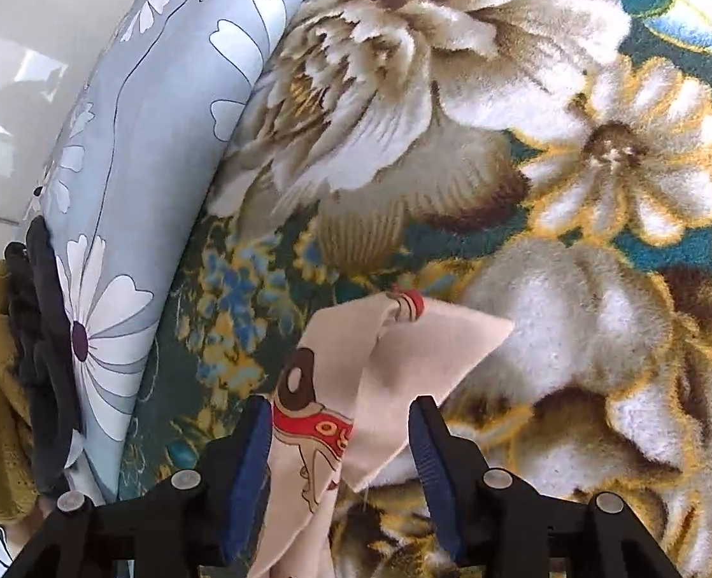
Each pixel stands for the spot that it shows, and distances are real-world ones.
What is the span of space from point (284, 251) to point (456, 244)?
0.095m

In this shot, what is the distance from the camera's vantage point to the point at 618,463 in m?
0.098

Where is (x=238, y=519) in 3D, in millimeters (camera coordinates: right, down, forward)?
(-24, 47, 68)

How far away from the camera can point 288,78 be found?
238mm

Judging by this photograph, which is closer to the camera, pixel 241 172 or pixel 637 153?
pixel 637 153

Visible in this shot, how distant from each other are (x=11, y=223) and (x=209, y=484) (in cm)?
153.7

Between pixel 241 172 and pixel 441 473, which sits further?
pixel 241 172

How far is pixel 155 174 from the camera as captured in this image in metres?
0.235

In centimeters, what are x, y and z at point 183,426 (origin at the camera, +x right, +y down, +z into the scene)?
(-11.8, 9.4, 23.9)

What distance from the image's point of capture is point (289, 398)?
13.6cm

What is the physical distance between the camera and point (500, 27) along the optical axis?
150 mm

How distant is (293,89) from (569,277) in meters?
0.203

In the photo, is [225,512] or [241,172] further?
[241,172]

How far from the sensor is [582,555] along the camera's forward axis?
0.181 ft

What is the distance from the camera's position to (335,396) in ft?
0.420

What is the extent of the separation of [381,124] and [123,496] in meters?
0.387

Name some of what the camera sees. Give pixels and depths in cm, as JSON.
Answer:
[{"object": "blanket", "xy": [593, 187], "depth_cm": 12.1}]

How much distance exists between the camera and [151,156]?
23.4cm
